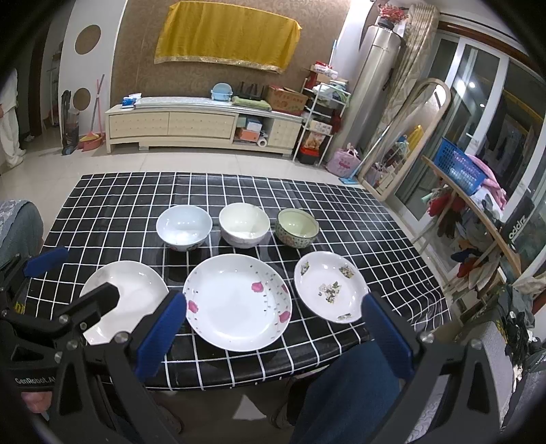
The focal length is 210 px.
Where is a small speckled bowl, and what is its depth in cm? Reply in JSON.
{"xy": [296, 229], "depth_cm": 48.3}
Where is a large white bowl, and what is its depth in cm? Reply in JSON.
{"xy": [245, 224], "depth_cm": 46.9}
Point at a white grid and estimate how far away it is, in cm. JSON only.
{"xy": [359, 229], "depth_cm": 63.5}
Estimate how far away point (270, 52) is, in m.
1.31
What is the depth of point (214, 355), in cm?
27.6
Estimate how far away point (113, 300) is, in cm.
9.6
